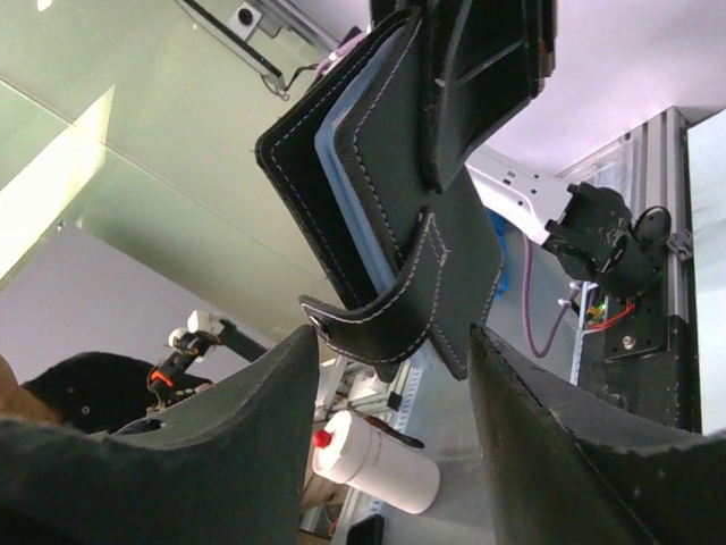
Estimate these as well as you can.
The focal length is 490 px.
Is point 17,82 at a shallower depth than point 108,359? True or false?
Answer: false
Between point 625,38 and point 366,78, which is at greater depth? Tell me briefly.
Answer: Probably point 625,38.
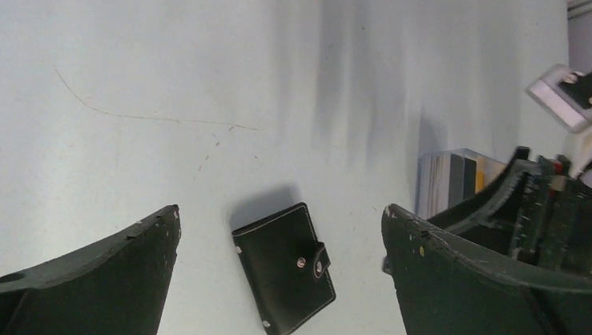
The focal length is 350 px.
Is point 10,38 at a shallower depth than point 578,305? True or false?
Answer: false
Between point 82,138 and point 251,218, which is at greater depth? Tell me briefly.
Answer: Probably point 251,218.
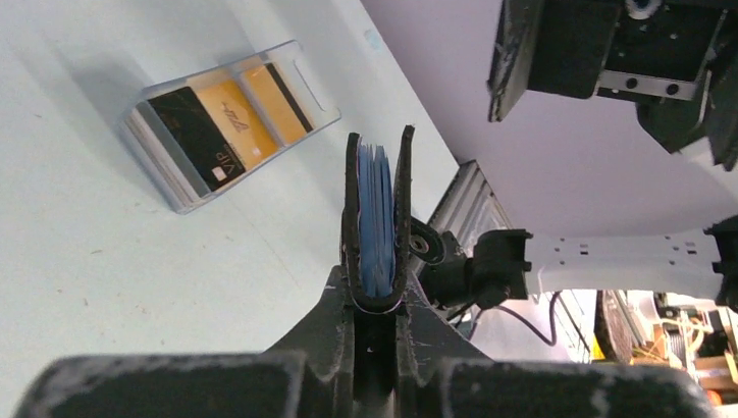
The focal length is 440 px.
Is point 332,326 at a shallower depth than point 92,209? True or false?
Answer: true
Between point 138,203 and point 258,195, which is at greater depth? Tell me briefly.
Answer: Probably point 258,195.
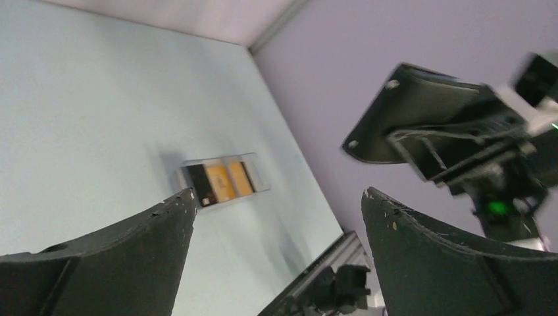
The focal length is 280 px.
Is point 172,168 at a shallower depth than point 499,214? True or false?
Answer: false
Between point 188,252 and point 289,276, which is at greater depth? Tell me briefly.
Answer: Probably point 289,276.
